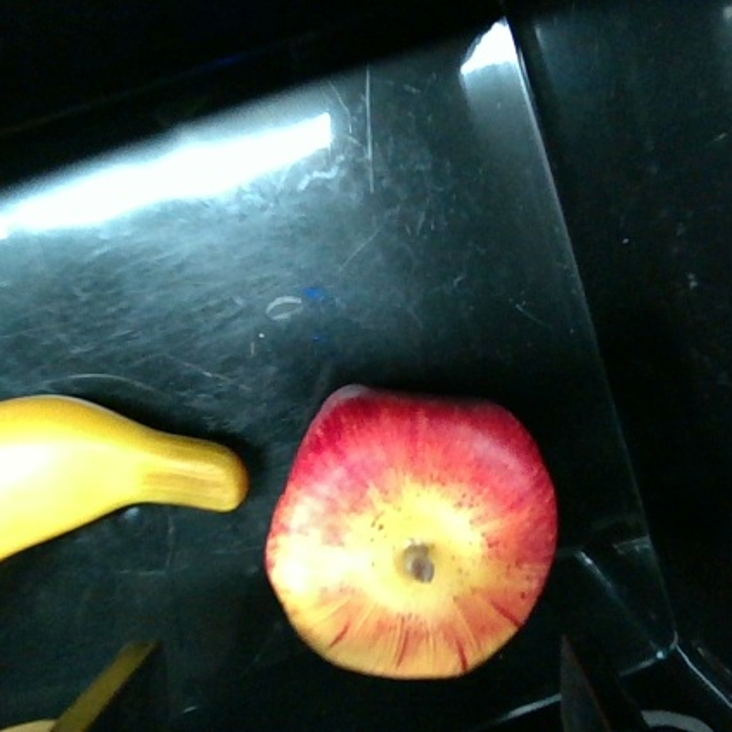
The gap from the gripper tips to the apple at [414, 533] is around 0.042 m.
